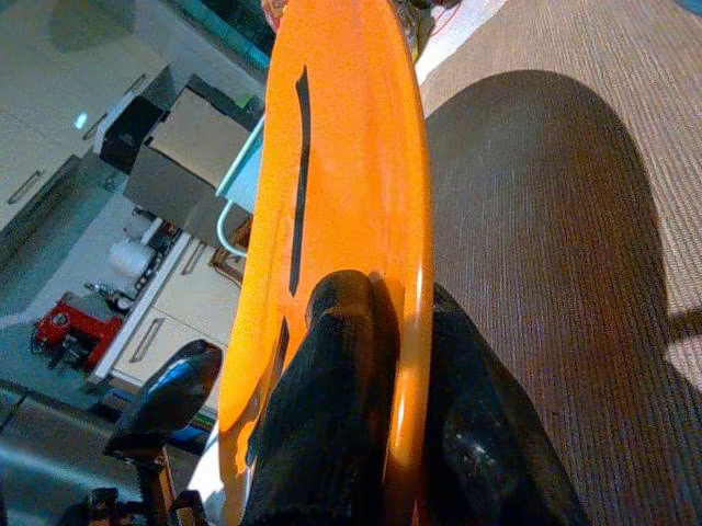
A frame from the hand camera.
Checking: how far is the spot at pixel column 565, row 71 from my camera right now (centimeters)?
Answer: 18.5
distance the spot at pixel column 263, row 286 and the spot at pixel column 657, row 87
Measure in centimeters.
Answer: 19.0
When you look at this picture and think about how far things are from the camera, which would you say is nearer, the spot at pixel column 238, row 416 or the spot at pixel column 587, row 258?
Answer: spot at pixel column 587, row 258
